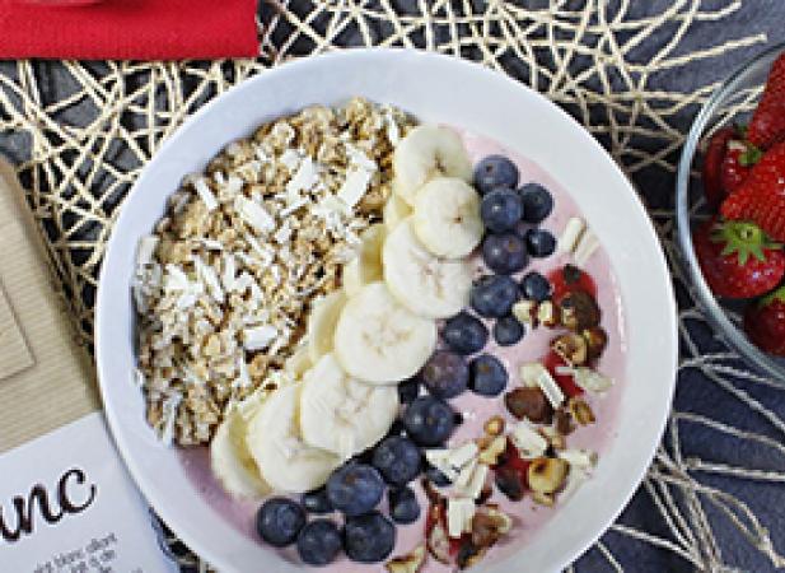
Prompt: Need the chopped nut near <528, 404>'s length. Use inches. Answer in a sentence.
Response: The longest measurement of the chopped nut near <528, 404> is around 0.6 in.

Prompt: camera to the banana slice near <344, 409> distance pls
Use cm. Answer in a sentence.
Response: The camera is separated from the banana slice near <344, 409> by 45.4 cm.

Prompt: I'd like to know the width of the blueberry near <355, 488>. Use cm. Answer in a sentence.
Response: Width-wise, the blueberry near <355, 488> comes in at 1.6 cm.

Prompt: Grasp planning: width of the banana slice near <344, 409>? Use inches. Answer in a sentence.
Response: A gripper closing on the banana slice near <344, 409> needs an opening of about 1.0 in.

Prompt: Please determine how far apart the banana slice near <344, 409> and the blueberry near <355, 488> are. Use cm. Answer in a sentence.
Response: Taking depth into account, the banana slice near <344, 409> and the blueberry near <355, 488> are 2.3 cm apart.

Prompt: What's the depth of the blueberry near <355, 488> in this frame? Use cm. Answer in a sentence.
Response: The distance from the camera to the blueberry near <355, 488> is 44.6 cm.

